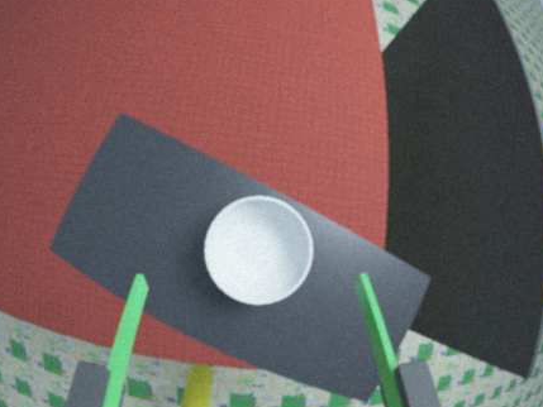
Depth check: which is nearer the camera, point 247,53 or point 429,191? Point 247,53.
How far from the camera would you say point 280,209 is? (Unit: metres) 0.400 m.
Find the depth of the bowl located at 258,250. (Unit: metres) 0.418 m.
Report the depth value at point 203,259. (Unit: metres) 0.407 m.
distance camera point 220,311
(Unit: metres) 0.400 m.
What's the distance from my viewpoint to point 12,25? (Unit: metres) 0.392 m.
From the viewpoint of this shot, is point 172,140 under 0.19 m away? No.
